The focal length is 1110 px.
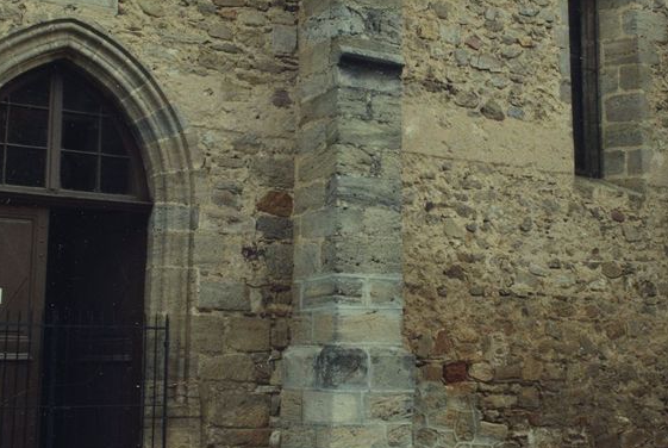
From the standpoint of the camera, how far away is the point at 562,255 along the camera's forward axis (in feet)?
29.8

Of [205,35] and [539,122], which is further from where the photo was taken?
[539,122]

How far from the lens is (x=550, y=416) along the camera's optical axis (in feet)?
28.8

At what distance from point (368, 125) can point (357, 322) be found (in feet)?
4.25

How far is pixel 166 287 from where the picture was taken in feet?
24.0

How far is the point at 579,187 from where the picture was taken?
932 centimetres

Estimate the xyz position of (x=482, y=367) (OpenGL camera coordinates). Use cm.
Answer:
(113, -108, -846)

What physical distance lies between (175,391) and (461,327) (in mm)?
2316

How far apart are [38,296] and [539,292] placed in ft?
13.0

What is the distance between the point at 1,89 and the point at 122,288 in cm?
152

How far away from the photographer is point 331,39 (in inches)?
291

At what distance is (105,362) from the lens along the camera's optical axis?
736 cm

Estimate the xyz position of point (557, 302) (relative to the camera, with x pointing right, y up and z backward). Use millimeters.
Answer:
(1803, -627, -8981)

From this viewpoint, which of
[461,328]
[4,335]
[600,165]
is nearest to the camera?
[4,335]

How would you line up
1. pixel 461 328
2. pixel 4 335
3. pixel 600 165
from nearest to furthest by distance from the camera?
pixel 4 335 < pixel 461 328 < pixel 600 165

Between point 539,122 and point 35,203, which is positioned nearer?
point 35,203

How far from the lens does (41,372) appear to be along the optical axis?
7014 millimetres

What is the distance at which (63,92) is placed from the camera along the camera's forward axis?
287 inches

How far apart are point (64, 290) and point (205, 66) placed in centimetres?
178

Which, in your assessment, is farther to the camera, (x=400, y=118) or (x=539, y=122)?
(x=539, y=122)

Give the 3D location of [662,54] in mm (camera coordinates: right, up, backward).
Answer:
(3011, 1555, -10129)

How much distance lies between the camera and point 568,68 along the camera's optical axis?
9427mm

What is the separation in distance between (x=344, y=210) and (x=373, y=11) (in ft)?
4.63
